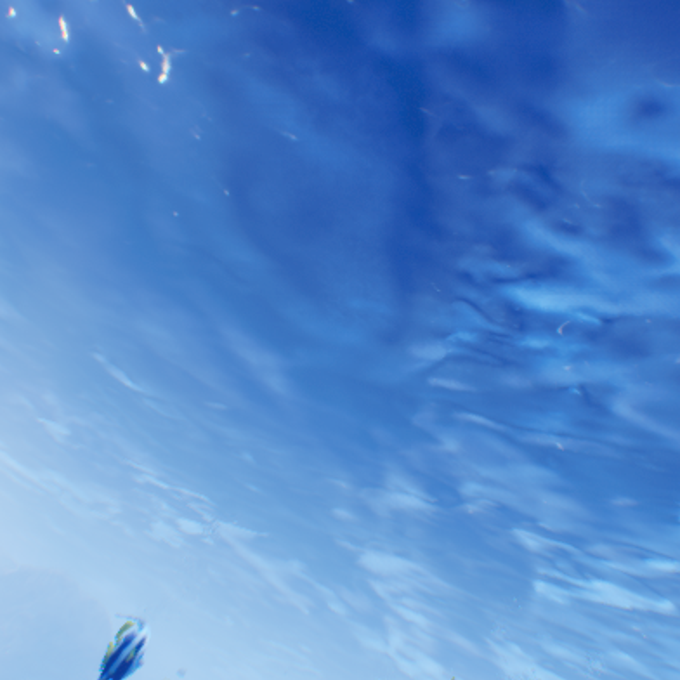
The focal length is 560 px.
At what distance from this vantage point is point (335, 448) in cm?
1562

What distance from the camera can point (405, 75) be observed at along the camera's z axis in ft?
23.6

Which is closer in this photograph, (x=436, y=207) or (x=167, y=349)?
(x=436, y=207)

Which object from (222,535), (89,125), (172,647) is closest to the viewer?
(89,125)

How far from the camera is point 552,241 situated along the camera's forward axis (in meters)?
8.13

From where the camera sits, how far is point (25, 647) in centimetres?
3017

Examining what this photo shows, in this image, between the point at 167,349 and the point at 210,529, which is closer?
the point at 167,349

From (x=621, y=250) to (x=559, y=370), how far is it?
114 inches

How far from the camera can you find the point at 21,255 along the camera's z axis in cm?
1504

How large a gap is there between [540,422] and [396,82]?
24.0 feet

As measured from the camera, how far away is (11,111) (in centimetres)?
1103

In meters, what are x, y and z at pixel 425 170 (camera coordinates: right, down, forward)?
(1.31, -2.57, 8.13)

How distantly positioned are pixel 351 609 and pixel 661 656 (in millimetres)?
13144

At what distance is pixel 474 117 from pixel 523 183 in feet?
3.87

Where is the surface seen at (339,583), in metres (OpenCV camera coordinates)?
(0.03, 10.01, 24.00)

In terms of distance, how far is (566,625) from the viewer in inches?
701

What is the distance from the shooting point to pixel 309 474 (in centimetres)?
1751

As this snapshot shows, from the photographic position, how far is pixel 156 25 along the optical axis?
8216 mm

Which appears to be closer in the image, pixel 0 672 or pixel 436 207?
pixel 436 207

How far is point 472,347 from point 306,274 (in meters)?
3.53

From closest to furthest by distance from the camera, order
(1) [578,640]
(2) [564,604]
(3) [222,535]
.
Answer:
(2) [564,604]
(1) [578,640]
(3) [222,535]

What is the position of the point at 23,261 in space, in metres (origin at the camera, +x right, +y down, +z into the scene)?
(-8.47, -2.19, 15.20)

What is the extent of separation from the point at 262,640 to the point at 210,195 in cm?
3696
